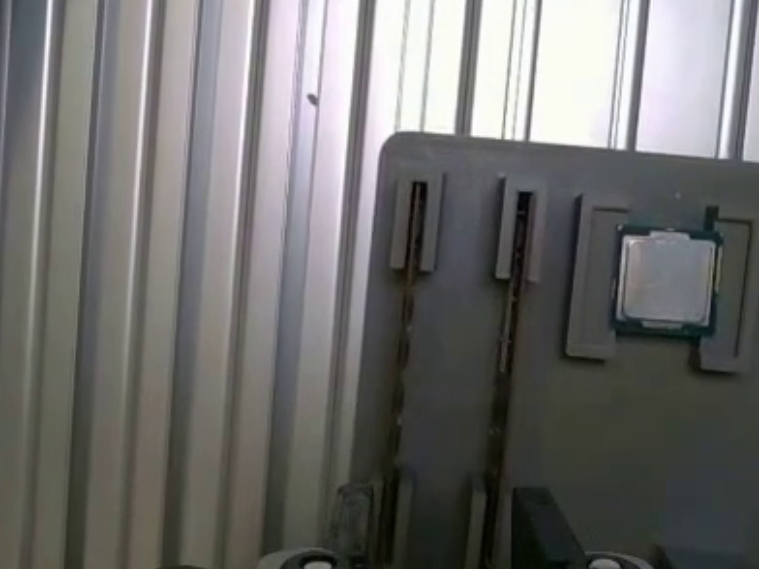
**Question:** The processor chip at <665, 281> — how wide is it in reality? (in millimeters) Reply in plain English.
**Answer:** I'd estimate 35 mm.

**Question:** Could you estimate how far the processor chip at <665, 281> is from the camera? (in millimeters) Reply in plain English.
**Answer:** 265 mm or so.

